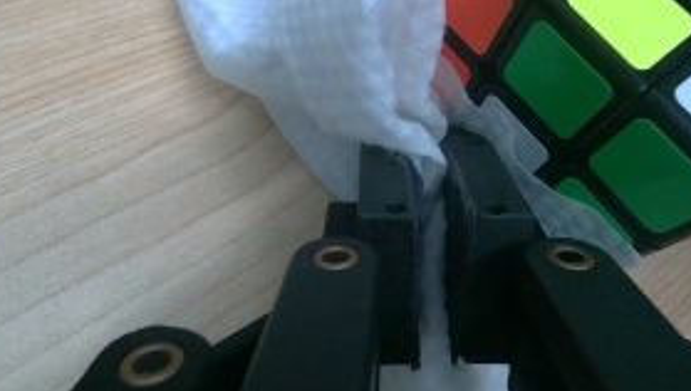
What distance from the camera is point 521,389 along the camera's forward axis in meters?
0.063

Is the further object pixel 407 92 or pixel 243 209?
pixel 243 209

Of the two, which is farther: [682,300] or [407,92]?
[682,300]

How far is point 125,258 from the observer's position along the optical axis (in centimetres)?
10.6

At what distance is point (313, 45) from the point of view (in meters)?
0.073

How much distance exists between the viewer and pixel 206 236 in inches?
4.30

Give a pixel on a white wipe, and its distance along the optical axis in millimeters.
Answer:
(343, 33), 69 millimeters

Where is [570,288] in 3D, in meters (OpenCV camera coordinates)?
(0.022, 0.009, 0.052)

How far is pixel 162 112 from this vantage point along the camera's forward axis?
4.64 inches

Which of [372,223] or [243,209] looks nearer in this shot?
[372,223]

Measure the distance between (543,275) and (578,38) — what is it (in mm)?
34

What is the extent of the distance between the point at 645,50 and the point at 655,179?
1.8 centimetres

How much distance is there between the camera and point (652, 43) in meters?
0.067

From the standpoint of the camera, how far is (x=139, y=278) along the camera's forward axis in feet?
0.345

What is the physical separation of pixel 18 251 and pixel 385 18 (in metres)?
0.083

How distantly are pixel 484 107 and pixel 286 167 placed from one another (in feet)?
0.161

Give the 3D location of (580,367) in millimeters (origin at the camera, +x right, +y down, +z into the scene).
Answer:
(20, 14, 45)

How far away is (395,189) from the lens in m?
0.068
